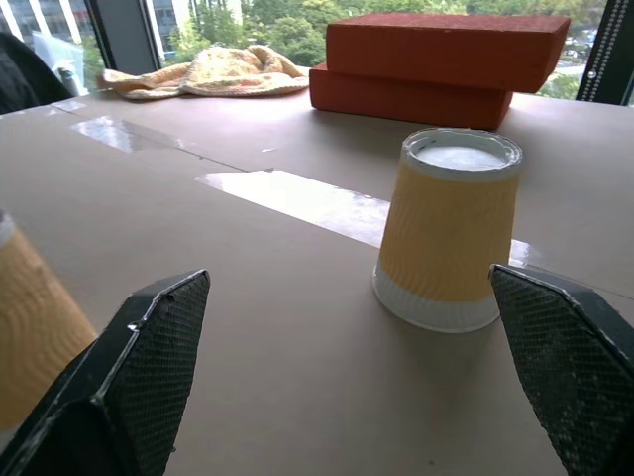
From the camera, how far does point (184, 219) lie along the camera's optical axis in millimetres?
288

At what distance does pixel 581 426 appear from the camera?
0.067 m

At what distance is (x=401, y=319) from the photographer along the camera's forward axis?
0.197 meters

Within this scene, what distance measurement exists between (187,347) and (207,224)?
0.669ft

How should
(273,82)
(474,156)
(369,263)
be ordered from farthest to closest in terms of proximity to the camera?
(273,82) → (369,263) → (474,156)

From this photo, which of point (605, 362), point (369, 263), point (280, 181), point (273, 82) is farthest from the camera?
point (273, 82)

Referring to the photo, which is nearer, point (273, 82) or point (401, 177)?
point (401, 177)

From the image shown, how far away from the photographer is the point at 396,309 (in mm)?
200

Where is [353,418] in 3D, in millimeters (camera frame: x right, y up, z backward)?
(16, -71, -152)

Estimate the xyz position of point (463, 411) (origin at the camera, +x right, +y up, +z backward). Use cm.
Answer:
(5.9, -6.8, -15.2)

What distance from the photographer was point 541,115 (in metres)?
0.440

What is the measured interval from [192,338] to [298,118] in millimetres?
421

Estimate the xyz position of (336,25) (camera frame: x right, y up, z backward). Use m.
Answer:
(0.027, 0.235, -0.429)

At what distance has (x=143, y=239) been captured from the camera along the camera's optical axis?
0.268m

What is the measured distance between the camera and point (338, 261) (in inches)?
9.41

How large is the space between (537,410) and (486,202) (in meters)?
0.097

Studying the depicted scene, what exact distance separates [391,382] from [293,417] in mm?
44

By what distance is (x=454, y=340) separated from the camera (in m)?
0.183

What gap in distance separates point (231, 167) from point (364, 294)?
0.208 m

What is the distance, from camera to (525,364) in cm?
8.5

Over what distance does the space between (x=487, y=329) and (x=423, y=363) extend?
0.039 m

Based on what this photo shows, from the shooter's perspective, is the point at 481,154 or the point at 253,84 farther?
the point at 253,84

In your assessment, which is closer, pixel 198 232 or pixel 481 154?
pixel 481 154
